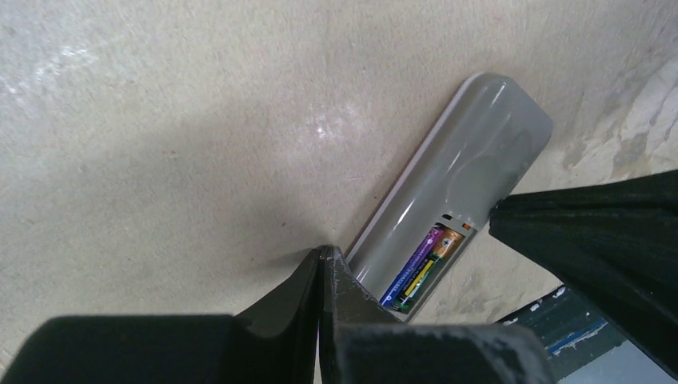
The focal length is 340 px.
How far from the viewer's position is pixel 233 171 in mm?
121

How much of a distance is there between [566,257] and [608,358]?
269mm

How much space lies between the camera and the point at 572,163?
0.595ft

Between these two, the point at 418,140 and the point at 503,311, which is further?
the point at 503,311

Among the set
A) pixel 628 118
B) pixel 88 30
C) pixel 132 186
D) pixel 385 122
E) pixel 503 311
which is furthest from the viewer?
pixel 503 311

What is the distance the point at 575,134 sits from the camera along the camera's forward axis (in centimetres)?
17.2

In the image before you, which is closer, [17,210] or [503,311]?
[17,210]

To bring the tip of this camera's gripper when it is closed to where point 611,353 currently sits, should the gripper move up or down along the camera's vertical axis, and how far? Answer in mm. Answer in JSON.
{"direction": "down", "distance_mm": 116}

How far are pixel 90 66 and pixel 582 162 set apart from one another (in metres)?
0.219

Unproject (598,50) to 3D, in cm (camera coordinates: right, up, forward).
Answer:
(11.4, 6.5, 15.3)

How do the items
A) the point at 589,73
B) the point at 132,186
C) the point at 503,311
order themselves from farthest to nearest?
the point at 503,311, the point at 589,73, the point at 132,186

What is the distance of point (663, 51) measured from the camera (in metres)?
0.166

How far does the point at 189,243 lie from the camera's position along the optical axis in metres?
0.128

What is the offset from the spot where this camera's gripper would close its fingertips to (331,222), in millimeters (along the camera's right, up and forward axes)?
(2, 13, -3)

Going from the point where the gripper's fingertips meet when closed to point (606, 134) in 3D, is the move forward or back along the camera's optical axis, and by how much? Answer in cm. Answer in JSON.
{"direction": "forward", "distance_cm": 3.2}

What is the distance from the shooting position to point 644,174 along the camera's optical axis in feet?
0.684

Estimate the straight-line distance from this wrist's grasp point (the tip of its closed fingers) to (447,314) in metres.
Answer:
0.101

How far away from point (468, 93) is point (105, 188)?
13.2 cm

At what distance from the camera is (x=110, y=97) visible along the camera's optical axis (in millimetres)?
99

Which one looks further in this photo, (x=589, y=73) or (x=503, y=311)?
(x=503, y=311)

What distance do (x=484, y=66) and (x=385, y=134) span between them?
0.158 feet

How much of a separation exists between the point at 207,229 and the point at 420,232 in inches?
3.27

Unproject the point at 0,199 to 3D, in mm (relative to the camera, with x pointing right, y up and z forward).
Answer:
(-102, -1, 101)

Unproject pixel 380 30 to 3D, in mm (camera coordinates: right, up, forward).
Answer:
(12, 56, 116)

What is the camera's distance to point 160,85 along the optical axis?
102 mm

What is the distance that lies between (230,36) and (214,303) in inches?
4.09

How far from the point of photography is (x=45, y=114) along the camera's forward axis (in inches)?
3.76
